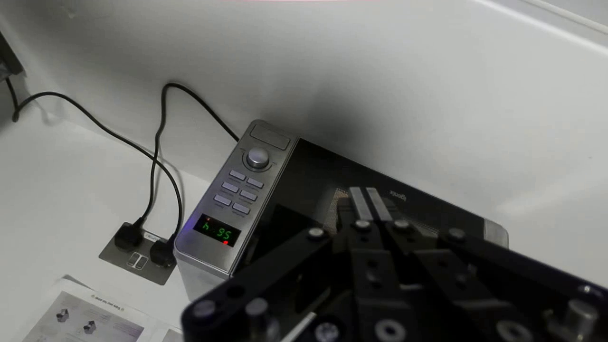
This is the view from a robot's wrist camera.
**Question:** Give me the depth of the spot at pixel [183, 150].
**Answer:** 711 mm

**Question:** Tell me which of the spot at pixel [604, 30] and the spot at pixel [411, 218] sits nearer to the lens.
**Answer:** the spot at pixel [604, 30]

**Question:** Give the depth of the spot at pixel [451, 125] relative to the camera.
**Answer:** 421 mm

**Question:** How far away does the spot at pixel [299, 71] sit from the point where this was shot?
**Answer:** 441 mm

**Question:** How far away from the viewer does the spot at pixel [217, 262] sit?
**Answer:** 391 mm

**Question:** At what distance from the camera does the spot at pixel [240, 264] appear?
**Answer:** 396 mm

